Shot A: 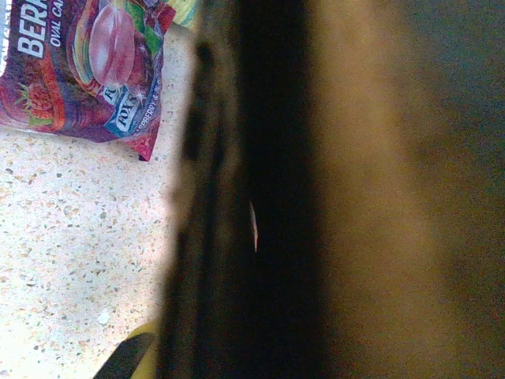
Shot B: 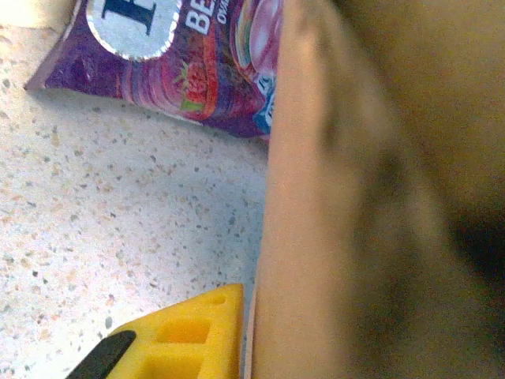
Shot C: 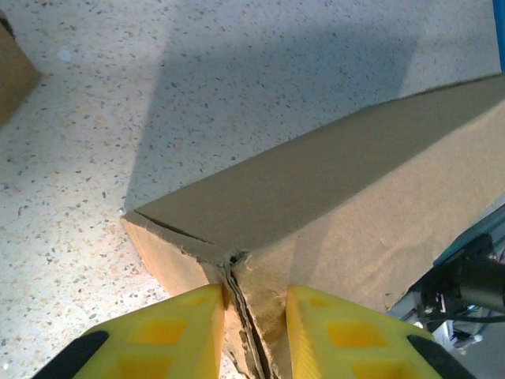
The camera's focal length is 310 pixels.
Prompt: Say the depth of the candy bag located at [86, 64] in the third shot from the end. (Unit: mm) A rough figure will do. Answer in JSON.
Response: {"answer_mm": 179}

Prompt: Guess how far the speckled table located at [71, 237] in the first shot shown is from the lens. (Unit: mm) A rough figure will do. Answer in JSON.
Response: {"answer_mm": 200}

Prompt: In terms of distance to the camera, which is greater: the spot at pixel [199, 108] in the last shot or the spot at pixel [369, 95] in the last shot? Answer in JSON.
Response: {"answer": "spot at pixel [369, 95] in the last shot"}

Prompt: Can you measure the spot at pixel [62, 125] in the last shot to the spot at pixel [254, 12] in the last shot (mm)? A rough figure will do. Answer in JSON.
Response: {"answer_mm": 186}

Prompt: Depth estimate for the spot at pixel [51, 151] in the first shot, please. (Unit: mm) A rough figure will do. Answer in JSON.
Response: {"answer_mm": 194}

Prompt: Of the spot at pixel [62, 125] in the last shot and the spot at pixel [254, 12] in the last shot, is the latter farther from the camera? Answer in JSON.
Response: {"answer": true}

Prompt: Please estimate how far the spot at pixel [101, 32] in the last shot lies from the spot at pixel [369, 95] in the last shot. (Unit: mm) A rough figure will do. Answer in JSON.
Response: {"answer_mm": 276}

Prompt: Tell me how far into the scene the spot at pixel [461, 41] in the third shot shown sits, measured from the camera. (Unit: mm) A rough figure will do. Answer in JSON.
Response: {"answer_mm": 455}

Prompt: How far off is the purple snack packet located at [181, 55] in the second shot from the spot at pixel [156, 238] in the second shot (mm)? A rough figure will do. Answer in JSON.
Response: {"answer_mm": 94}

